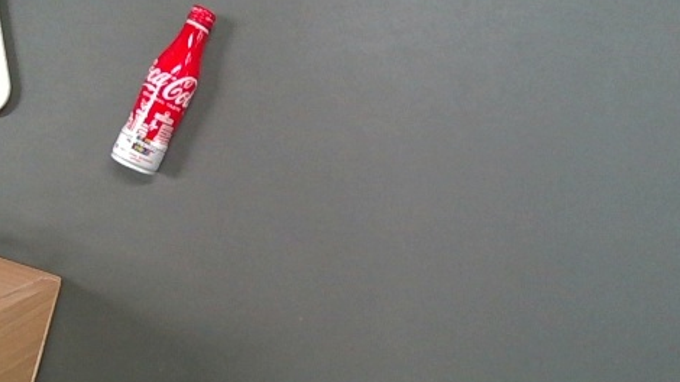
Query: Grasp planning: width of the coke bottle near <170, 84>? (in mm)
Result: 49 millimetres
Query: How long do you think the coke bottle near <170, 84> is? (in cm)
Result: 18.6 centimetres
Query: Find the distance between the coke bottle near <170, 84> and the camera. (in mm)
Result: 586 millimetres
